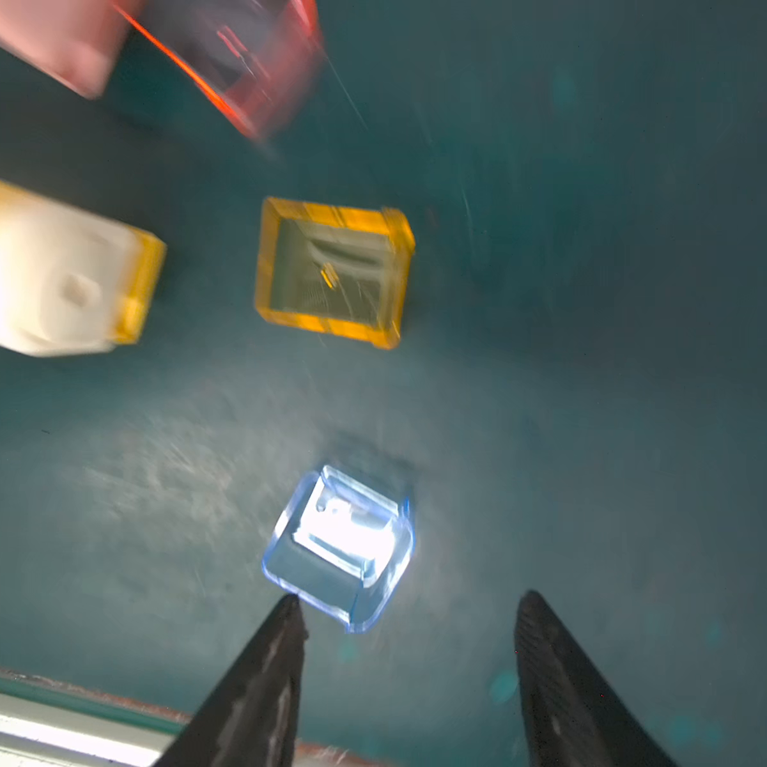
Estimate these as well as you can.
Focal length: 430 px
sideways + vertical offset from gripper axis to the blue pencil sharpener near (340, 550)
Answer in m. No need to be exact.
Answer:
Go 0.03 m to the left and 0.09 m down.
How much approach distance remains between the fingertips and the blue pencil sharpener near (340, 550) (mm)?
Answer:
Approximately 99 mm.
